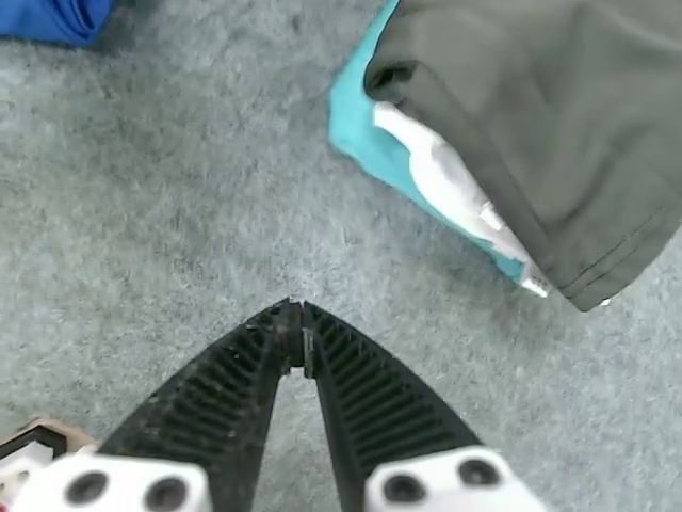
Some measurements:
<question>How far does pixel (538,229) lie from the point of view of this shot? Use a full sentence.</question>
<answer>The camera is separated from pixel (538,229) by 21.2 cm.</answer>
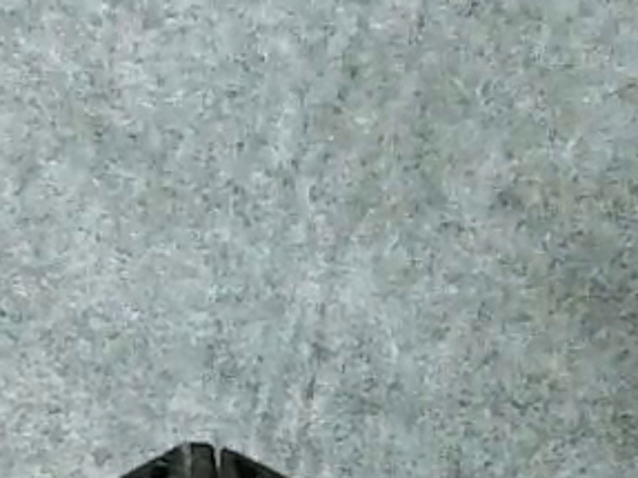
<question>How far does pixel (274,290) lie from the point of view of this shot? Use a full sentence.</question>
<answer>The camera is separated from pixel (274,290) by 21.9 cm.</answer>
